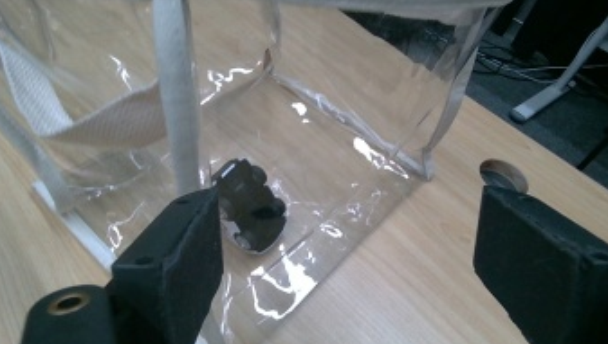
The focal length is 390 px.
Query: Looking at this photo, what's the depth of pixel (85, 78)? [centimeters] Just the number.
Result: 37.7
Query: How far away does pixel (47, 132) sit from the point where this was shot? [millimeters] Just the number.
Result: 169
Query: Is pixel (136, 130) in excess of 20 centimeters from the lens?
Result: no
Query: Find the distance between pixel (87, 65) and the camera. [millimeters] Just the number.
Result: 389
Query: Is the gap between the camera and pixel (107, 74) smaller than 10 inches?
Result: no
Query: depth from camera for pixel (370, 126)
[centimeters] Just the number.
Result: 38.7
